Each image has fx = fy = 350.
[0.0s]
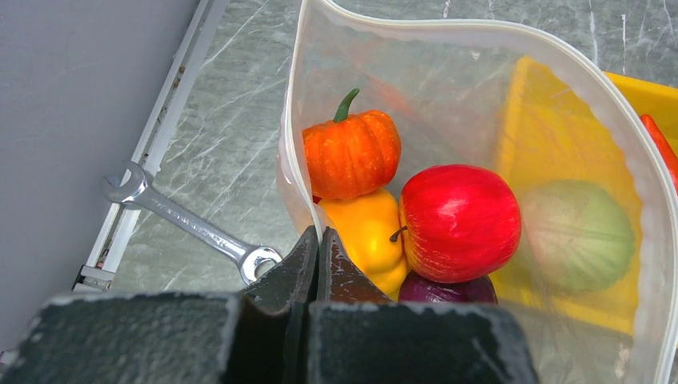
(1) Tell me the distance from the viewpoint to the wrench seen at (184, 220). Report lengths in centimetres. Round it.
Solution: 36
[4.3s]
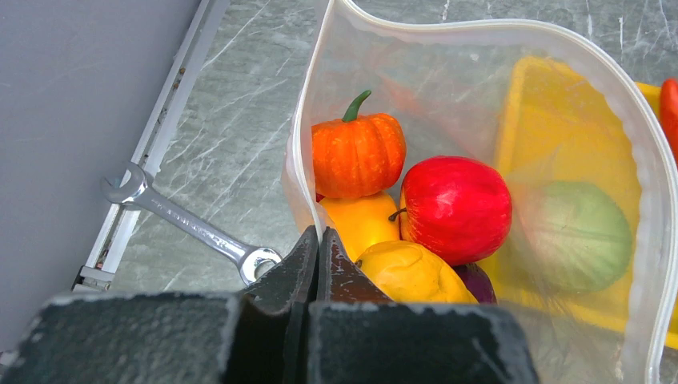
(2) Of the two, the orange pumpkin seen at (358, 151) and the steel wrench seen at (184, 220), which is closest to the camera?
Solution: orange pumpkin
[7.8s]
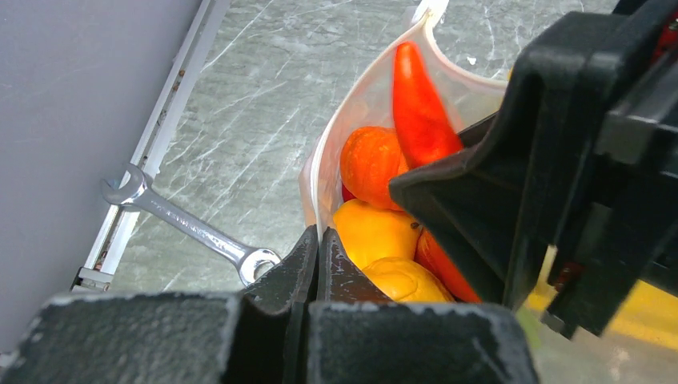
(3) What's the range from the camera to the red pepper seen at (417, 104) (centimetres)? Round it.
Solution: 16
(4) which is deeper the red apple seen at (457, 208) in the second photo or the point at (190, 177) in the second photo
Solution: point at (190, 177) in the second photo
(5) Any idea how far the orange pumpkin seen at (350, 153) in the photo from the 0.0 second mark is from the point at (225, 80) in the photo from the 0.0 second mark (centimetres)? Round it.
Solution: 25
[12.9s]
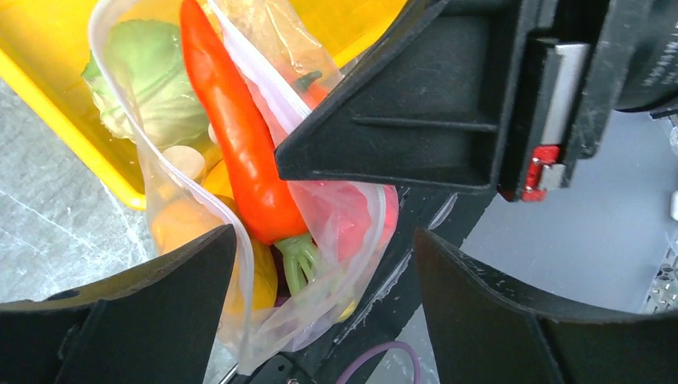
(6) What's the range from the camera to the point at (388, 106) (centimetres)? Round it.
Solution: 12
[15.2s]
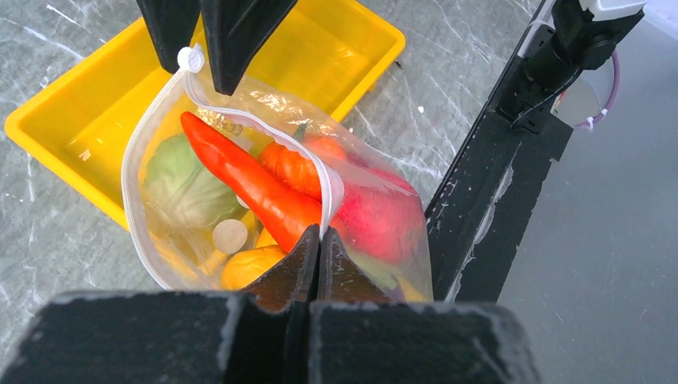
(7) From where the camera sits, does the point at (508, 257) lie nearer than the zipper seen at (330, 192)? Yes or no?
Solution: no
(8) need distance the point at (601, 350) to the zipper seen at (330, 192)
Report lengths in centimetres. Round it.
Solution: 44
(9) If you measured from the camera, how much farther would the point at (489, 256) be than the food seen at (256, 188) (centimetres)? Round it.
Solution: 18
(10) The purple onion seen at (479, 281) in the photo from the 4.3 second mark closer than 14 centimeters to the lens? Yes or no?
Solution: no
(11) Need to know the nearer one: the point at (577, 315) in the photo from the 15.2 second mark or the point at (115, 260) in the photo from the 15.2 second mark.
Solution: point at (115, 260) in the photo from the 15.2 second mark
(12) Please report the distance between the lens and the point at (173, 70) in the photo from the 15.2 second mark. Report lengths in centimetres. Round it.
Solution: 24
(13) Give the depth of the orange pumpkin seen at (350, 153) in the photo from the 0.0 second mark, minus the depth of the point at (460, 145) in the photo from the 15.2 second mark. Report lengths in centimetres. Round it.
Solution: -24
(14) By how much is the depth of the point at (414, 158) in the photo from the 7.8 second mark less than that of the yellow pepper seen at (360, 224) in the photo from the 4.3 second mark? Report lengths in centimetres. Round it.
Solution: 6
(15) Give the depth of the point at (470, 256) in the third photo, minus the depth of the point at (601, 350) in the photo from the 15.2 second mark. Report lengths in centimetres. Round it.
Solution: -27
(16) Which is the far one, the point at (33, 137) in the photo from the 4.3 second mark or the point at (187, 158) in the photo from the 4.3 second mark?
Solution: point at (187, 158) in the photo from the 4.3 second mark
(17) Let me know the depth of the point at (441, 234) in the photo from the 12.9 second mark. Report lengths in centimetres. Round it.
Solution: 43
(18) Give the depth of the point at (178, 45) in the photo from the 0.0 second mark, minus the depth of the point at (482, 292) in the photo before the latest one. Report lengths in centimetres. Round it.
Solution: 37
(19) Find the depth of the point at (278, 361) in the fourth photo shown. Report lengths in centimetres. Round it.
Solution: 34
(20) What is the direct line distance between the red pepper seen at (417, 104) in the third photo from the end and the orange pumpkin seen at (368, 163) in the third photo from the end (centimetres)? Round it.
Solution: 5
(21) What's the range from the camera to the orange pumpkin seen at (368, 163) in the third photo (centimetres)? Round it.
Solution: 21
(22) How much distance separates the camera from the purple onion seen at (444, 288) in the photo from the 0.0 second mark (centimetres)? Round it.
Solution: 23
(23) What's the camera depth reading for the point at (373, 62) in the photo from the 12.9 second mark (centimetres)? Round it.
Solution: 11
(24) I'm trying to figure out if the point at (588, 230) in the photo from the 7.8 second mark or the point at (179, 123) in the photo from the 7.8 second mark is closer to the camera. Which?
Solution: point at (588, 230) in the photo from the 7.8 second mark
